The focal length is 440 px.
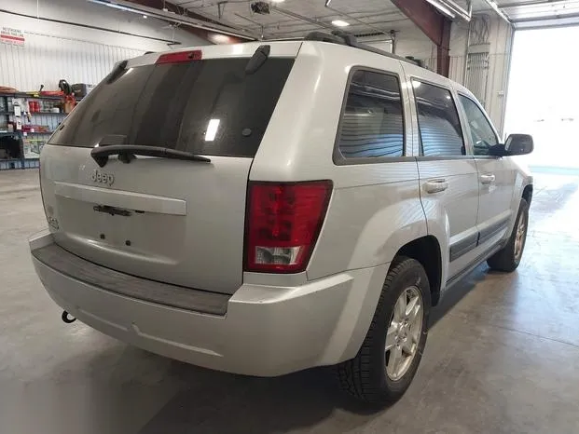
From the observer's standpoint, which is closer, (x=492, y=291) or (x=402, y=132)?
(x=402, y=132)

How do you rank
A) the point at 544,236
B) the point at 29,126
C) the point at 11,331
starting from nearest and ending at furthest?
the point at 11,331 → the point at 544,236 → the point at 29,126

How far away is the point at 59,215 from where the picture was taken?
81.0 inches

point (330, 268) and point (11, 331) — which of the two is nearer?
point (330, 268)

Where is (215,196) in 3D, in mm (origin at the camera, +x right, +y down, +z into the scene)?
(-253, -69, 1515)

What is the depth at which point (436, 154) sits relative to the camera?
237 cm

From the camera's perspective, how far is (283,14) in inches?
532

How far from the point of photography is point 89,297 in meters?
1.75

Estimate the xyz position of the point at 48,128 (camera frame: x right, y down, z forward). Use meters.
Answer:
(-6.85, -2.53, 12.52)

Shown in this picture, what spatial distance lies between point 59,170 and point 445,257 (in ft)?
6.44

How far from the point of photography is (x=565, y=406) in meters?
2.12

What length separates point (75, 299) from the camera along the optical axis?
1827 mm

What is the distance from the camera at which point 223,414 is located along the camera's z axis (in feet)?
6.54

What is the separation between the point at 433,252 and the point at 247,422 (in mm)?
1238

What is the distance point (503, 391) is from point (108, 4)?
11.3 metres

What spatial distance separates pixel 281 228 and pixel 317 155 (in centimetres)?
29

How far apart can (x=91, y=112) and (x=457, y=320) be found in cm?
262

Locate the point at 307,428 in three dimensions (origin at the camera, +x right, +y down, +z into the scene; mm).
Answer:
(77, 920, 1914)

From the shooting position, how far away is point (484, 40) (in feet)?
41.6

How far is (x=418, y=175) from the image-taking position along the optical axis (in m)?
2.09

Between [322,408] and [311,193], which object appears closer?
[311,193]

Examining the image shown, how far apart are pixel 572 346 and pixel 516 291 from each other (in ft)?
3.18

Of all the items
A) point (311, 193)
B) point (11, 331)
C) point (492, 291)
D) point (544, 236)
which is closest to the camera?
point (311, 193)
